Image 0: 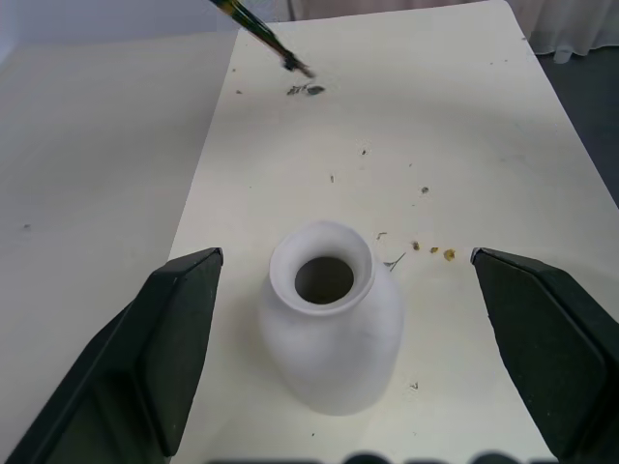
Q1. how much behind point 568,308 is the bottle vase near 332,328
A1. Measured from the camera, the bottle vase near 332,328 sits behind point 568,308 by 10.2 centimetres.

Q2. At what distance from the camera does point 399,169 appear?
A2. The range from the camera to point 399,169 is 36.1 centimetres.

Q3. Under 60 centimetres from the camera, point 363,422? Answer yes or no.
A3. yes

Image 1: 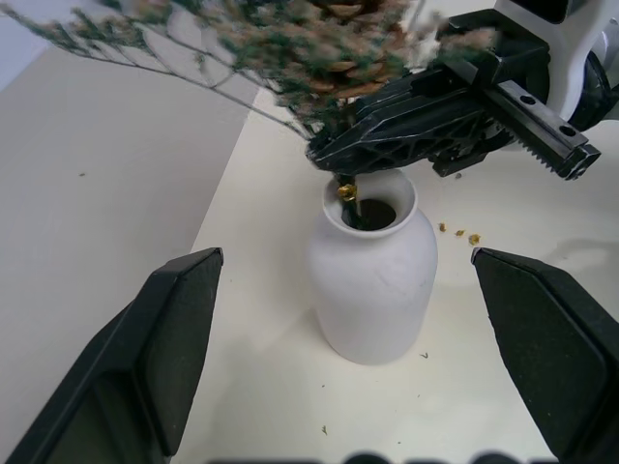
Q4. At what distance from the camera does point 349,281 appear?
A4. The estimated depth of point 349,281 from the camera is 17.5 centimetres.

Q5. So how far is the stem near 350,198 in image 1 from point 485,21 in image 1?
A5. Taking depth into account, the stem near 350,198 in image 1 and point 485,21 in image 1 are 9.3 centimetres apart.

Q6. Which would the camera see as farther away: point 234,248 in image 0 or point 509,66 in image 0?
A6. Between point 509,66 in image 0 and point 234,248 in image 0, the one that lies farther from the camera is point 509,66 in image 0.

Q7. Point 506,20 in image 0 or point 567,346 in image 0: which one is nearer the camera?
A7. Of point 506,20 in image 0 and point 567,346 in image 0, nearest the camera position is point 567,346 in image 0.

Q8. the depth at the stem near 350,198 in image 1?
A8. From the lens, the stem near 350,198 in image 1 is about 16.4 centimetres away.

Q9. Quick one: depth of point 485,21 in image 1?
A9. The camera's distance to point 485,21 in image 1 comes out to 15.8 centimetres.

